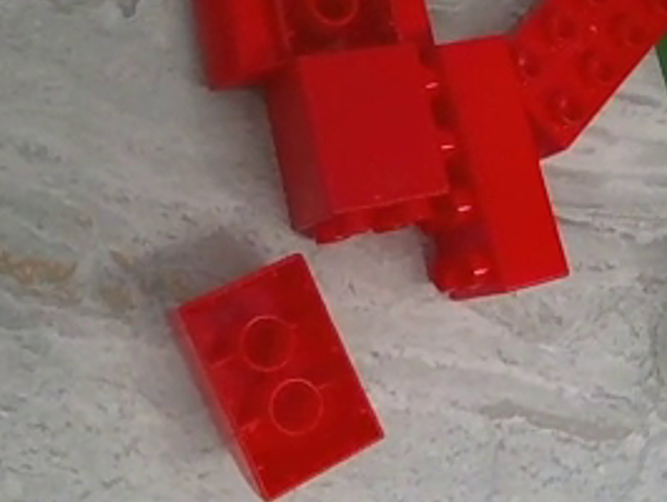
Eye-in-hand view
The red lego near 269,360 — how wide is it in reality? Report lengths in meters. 0.033 meters
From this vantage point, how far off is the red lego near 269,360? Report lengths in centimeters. 22.7 centimeters
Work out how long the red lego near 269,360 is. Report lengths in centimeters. 4.7 centimeters
